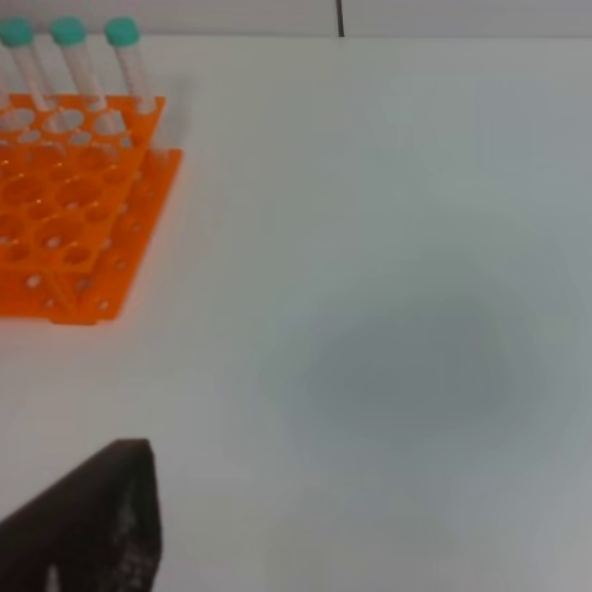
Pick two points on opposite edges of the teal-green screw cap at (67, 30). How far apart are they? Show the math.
Actual span ≈ 2.2 cm
Edge pixels: (52, 36), (83, 26)
Span in pixels = √((83 − 52)² + (36 − 26)²) = 33 px
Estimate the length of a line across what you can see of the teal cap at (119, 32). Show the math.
Actual span ≈ 2.1 cm
Edge pixels: (105, 32), (138, 32)
Span in pixels = 138 − 105 = 33 px
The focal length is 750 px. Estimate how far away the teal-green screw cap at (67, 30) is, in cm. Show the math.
Distance from the camera = focal length × actual span ÷ span in pixels = 750 × 2.2 ÷ 33 = 50.0 cm
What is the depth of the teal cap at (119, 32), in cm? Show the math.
Distance from the camera = focal length × actual span ÷ span in pixels = 750 × 2.1 ÷ 33 = 47.7 cm
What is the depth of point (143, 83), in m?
0.531
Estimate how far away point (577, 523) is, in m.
0.388
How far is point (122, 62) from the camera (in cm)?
51.1
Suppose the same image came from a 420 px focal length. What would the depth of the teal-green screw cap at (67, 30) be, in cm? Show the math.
Distance from the camera = focal length × actual span ÷ span in pixels = 420 × 2.2 ÷ 33 = 28.0 cm
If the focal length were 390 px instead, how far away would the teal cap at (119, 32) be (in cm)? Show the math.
Distance from the camera = focal length × actual span ÷ span in pixels = 390 × 2.1 ÷ 33 = 24.8 cm
